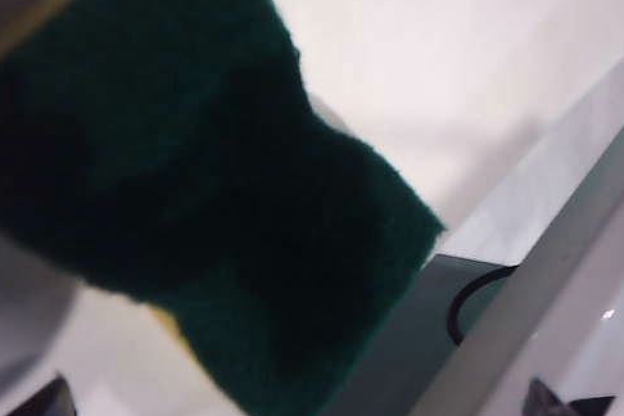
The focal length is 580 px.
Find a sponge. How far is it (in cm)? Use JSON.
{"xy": [177, 179], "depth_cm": 11.8}
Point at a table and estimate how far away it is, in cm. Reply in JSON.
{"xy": [471, 0], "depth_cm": 20.7}
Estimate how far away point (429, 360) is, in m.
0.214
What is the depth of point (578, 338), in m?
0.201
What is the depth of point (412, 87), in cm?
19.3
